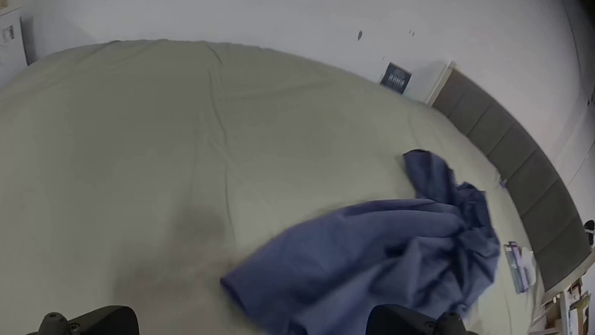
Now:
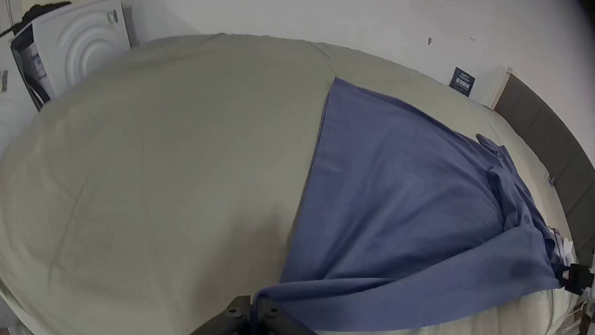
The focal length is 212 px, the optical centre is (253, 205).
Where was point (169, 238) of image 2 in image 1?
out of view
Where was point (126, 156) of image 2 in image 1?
out of view
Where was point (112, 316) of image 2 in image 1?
out of view
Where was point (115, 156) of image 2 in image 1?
out of view
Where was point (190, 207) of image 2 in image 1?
out of view
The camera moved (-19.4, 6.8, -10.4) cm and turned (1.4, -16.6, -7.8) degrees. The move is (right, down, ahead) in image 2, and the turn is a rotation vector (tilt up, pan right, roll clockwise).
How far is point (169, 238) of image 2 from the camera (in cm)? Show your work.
Same point in image 1: out of view, so can't triangulate
Depth by eye ~ 18.4 cm
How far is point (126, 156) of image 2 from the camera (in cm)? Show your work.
Same point in image 1: out of view, so can't triangulate
Depth by eye ~ 25.0 cm
